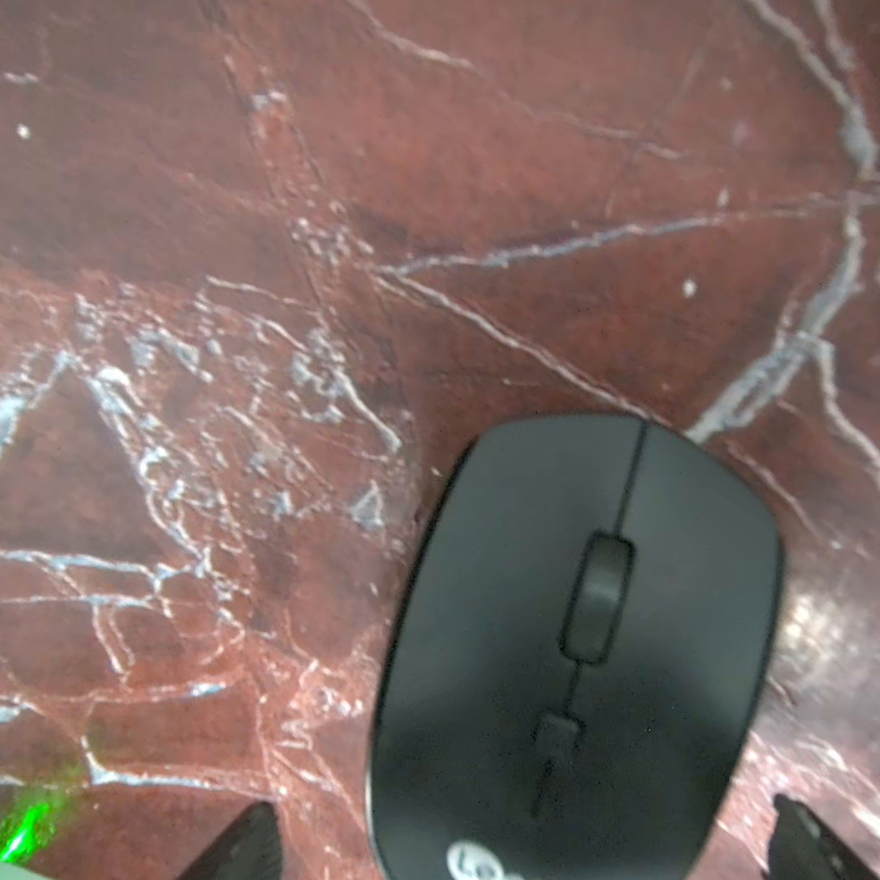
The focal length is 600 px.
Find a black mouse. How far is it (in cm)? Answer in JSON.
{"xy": [592, 599], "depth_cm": 8.5}
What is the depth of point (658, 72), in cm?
8.4
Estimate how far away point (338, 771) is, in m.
0.135
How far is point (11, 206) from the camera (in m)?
0.105
